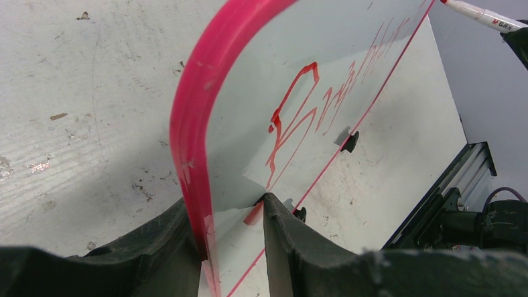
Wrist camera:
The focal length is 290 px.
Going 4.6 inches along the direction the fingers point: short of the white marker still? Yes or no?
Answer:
yes
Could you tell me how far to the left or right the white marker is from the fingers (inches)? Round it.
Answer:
8 inches right
